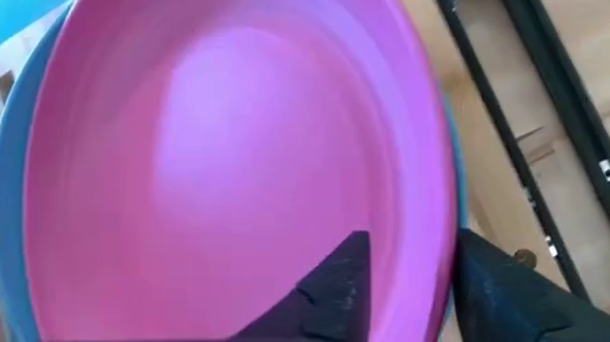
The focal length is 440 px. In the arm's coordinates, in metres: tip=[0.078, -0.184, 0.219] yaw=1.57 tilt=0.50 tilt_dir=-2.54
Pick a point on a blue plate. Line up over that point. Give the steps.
Blue plate: at (11, 145)
Spot straight below the gripper: (476, 212)
Offset right in the picture ≈ -0.161 m
Offset up in the picture ≈ 0.031 m
Picture right, in the arm's axes = (cos(yaw), sin(yaw)) = (cos(1.57), sin(1.57)) = (0.001, 1.000)
Picture up, in the arm's axes = (-sin(yaw), cos(yaw)) = (-1.000, 0.001)
Move = offset right * picture right + offset up * picture up = -0.161 * (0.001, 1.000) + 0.031 * (-1.000, 0.001) = (-0.031, -0.161) m
New position = tip + move = (0.078, -0.184) + (-0.031, -0.161) = (0.047, -0.345) m
Distance to move = sqrt((-0.031)^2 + (-0.161)^2) = 0.164 m
Lined up already (within 0.02 m)? 0.164 >= 0.02, so no
